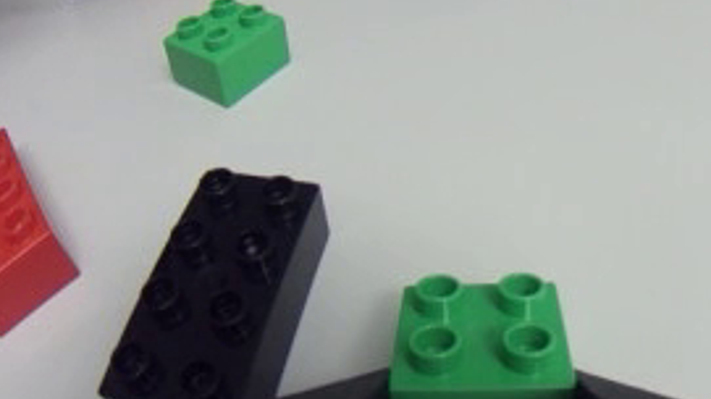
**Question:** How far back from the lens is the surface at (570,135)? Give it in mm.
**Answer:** About 174 mm

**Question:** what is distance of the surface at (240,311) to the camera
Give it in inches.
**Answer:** About 5 in

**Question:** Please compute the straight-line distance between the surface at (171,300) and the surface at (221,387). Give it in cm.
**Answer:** About 2 cm

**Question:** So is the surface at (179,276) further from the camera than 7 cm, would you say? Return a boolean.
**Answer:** True

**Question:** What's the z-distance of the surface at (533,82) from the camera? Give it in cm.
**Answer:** About 19 cm

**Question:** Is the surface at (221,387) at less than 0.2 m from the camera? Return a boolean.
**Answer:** True

